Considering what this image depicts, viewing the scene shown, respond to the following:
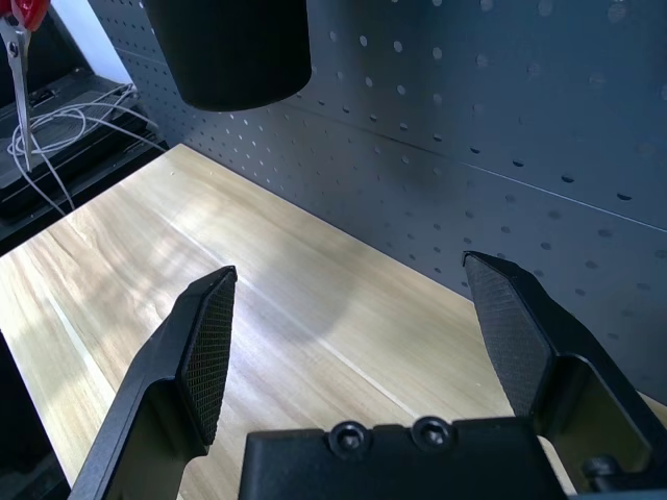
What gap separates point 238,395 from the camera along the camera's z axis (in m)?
0.307

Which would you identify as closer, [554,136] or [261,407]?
[554,136]

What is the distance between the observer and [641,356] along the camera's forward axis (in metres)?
0.246

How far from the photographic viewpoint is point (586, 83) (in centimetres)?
17.4

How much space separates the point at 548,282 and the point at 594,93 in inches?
4.98

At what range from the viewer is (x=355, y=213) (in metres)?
0.371

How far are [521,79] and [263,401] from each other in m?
0.258

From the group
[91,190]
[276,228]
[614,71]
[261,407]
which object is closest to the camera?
[614,71]

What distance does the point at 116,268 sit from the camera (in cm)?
43.3

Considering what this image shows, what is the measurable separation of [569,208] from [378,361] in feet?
0.532

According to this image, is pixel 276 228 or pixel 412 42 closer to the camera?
pixel 412 42

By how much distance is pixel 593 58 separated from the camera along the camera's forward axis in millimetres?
166

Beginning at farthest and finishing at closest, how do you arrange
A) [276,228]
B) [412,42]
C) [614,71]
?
[276,228]
[412,42]
[614,71]

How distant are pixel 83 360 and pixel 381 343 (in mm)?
263

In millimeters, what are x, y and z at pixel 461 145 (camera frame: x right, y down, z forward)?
(78, -62, 241)

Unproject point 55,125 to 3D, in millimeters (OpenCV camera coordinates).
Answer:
(-503, -231, 749)

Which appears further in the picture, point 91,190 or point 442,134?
point 91,190

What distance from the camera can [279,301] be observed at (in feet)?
1.169

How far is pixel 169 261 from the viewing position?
42.4 centimetres

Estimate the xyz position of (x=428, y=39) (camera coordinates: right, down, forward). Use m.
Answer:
(0.052, -0.110, 0.212)

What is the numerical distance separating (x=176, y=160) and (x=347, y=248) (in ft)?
0.998

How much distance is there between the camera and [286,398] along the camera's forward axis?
0.295m

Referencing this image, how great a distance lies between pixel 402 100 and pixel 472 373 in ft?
0.618
